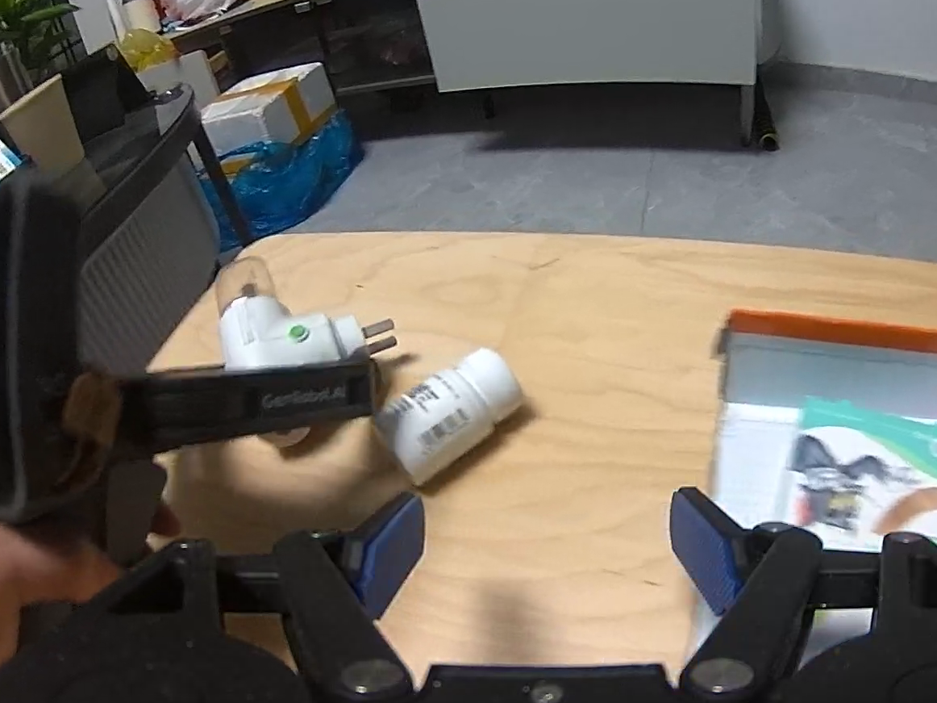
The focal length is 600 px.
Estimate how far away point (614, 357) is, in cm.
27.1
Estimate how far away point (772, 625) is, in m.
0.07
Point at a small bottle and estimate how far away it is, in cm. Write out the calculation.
Location: (455, 408)
Endpoints: (393, 453), (509, 369)
Apparent span = sqrt((509 - 393)^2 + (453 - 369)^2) = 143 px
Physical span: about 5.6 cm
Depth = focal length * physical span / apparent span = 600 * 5.6 / 143 = 23.5 cm
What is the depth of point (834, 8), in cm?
114.1
